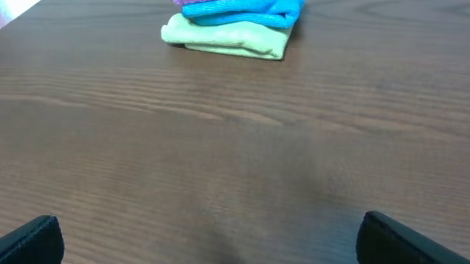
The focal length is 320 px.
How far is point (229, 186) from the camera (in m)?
0.273
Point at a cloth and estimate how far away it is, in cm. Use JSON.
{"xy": [244, 39], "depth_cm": 38.3}
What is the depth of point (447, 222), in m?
0.227
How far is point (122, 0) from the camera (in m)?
0.591
